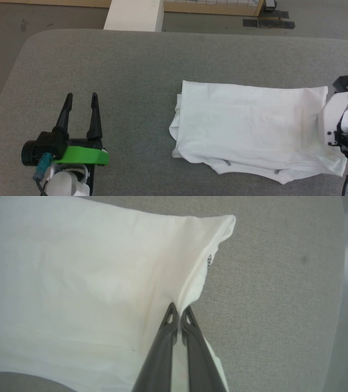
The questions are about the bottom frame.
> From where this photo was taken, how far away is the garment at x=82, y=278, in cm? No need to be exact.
Maybe 13 cm.
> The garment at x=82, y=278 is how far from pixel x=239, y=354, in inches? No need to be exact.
Estimated: 8 in.
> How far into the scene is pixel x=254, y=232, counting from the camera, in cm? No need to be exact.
17 cm.
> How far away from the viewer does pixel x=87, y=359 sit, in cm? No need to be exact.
14 cm.
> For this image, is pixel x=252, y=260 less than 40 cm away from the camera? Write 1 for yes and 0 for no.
1
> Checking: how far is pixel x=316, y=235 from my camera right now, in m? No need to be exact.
0.20 m or so.
